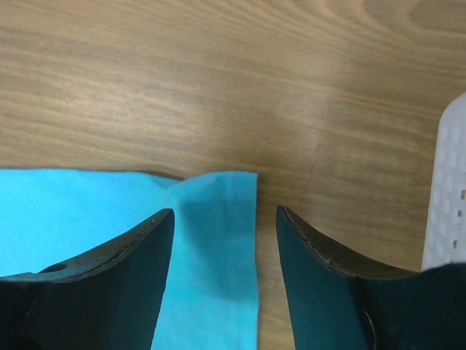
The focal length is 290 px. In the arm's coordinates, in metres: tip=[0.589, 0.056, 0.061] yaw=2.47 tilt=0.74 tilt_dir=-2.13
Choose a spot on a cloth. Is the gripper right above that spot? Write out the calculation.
Cloth: at (59, 213)
Where the gripper would land: (229, 204)
Offset right in the image ≈ -0.111 m
Offset up in the image ≈ -0.008 m
Image right, in the arm's axes = (cos(yaw), sin(yaw)) = (cos(2.47), sin(2.47)) = (-0.783, 0.622)
Image up, in the arm's axes = (-sin(yaw), cos(yaw)) = (-0.622, -0.783)
Move = offset right × image right + offset up × image up = -0.111 × (-0.783, 0.622) + (-0.008) × (-0.622, -0.783) = (0.092, -0.063) m
Target = tip + move = (0.589, 0.056) + (0.092, -0.063) = (0.681, -0.007) m
Length of the move = √(0.092² + (-0.063)²) = 0.112 m
Lined up (within 0.02 m)? 0.112 ≥ 0.02, so no
